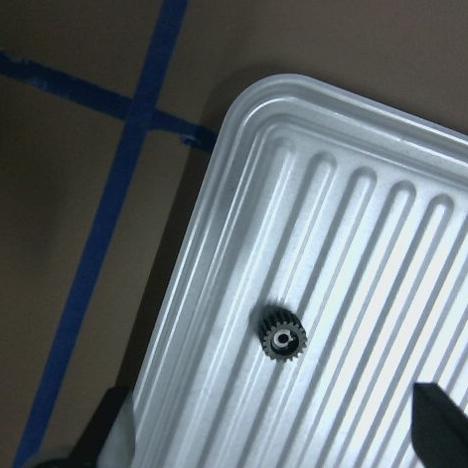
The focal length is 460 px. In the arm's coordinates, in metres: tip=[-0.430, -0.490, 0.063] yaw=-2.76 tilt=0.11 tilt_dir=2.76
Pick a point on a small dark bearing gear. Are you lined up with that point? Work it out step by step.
Small dark bearing gear: pixel (283, 334)
Where the gripper would land: (251, 331)
Error right in the image ≈ 0.015 m
Error up in the image ≈ -0.001 m
Image right, in the arm's axes = (cos(yaw), sin(yaw)) = (cos(-2.76), sin(-2.76)) = (-0.928, -0.372)
Image up, in the arm's axes = (-sin(yaw), cos(yaw)) = (0.372, -0.928)
Move = error right × image right + error up × image up = 0.015 × (-0.928, -0.372) + (-0.001) × (0.372, -0.928) = (-0.014, -0.005) m
Target = tip + move = (-0.430, -0.490) + (-0.014, -0.005) = (-0.444, -0.495) m
Distance to move = √((-0.014)² + (-0.005)²) = 0.015 m
Lined up (within 0.02 m)? 0.015 < 0.02, so yes
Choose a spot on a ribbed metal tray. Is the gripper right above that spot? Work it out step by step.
Ribbed metal tray: pixel (347, 212)
Where the gripper would land: (251, 331)
Error right in the image ≈ 0.045 m
Error up in the image ≈ 0.056 m
Image right, in the arm's axes = (cos(yaw), sin(yaw)) = (cos(-2.76), sin(-2.76)) = (-0.928, -0.372)
Image up, in the arm's axes = (-sin(yaw), cos(yaw)) = (0.372, -0.928)
Move = error right × image right + error up × image up = 0.045 × (-0.928, -0.372) + 0.056 × (0.372, -0.928) = (-0.021, -0.069) m
Target = tip + move = (-0.430, -0.490) + (-0.021, -0.069) = (-0.451, -0.559) m
Distance to move = √((-0.021)² + (-0.069)²) = 0.072 m
Lined up (within 0.02 m)? 0.072 ≥ 0.02, so no
